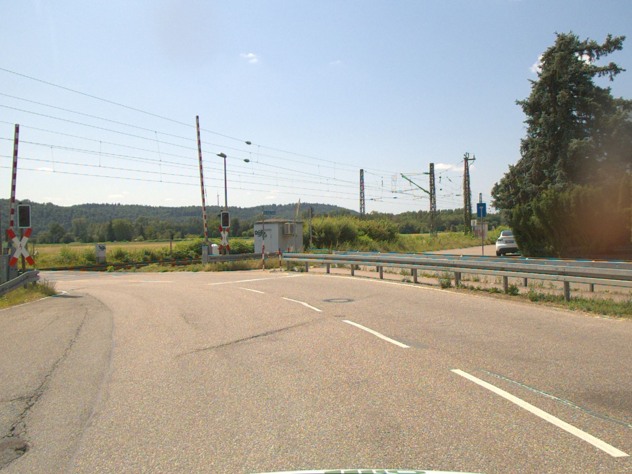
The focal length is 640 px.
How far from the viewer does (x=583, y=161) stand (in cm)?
2731

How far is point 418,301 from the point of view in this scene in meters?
14.4

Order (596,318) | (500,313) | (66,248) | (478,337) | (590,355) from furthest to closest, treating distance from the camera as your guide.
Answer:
(66,248) → (500,313) → (596,318) → (478,337) → (590,355)

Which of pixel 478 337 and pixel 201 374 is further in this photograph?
pixel 478 337

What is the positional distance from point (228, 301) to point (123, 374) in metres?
8.42

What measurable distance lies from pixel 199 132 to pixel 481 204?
1554 centimetres

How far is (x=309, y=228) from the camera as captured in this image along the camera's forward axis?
4071cm

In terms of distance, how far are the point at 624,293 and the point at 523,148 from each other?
17.1m

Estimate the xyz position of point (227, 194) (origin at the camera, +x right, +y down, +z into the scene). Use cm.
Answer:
(-460, -209, 3331)

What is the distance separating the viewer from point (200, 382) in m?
6.94

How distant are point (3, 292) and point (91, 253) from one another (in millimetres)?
32045

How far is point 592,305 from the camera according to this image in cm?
1195

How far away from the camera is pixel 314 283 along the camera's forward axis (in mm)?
19908

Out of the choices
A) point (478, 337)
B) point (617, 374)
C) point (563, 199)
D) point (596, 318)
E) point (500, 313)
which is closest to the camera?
point (617, 374)

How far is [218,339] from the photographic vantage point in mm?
9645

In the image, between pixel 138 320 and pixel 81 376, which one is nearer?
pixel 81 376

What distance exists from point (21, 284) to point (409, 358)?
48.3 ft

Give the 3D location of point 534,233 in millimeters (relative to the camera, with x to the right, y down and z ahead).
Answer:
(9416, -131, 27108)

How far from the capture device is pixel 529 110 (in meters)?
28.8

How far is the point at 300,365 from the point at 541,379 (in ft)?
8.90

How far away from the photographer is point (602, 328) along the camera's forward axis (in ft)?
33.1

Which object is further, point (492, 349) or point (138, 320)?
point (138, 320)

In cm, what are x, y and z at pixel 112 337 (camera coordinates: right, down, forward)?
(-318, 150, 1012)
